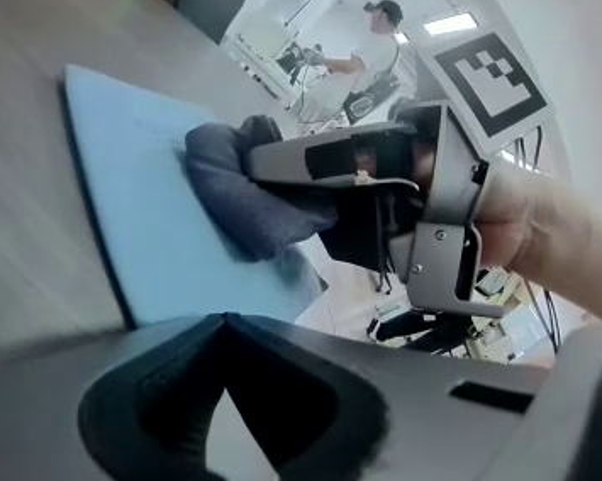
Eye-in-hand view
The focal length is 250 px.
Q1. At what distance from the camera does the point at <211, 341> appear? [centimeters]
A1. 9.5 centimeters

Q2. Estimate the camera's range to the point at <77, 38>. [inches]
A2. 4.9 inches

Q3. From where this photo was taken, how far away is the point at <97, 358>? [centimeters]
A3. 6.0 centimeters

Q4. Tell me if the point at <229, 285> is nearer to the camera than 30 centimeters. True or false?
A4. true

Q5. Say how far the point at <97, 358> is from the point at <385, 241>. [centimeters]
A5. 16.5 centimeters

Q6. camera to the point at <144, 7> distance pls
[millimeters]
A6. 322 millimeters

